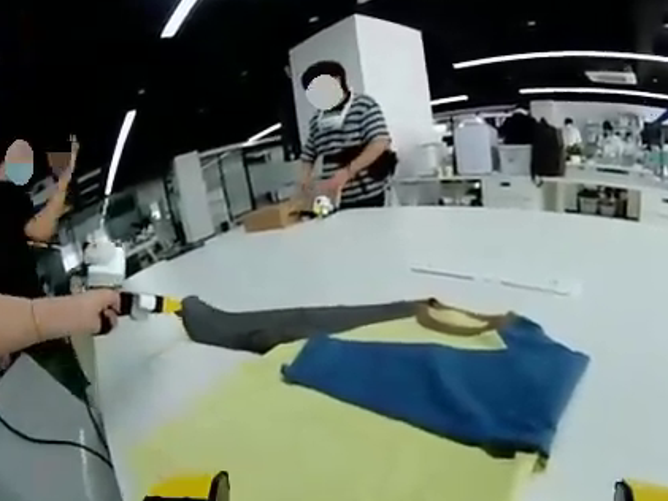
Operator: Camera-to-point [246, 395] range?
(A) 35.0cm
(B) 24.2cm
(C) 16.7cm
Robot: A
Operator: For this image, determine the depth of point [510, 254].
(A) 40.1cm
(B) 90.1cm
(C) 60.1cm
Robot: C
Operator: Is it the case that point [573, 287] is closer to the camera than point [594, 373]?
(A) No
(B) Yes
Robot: A
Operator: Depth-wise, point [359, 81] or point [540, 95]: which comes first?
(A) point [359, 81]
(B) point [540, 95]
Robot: A
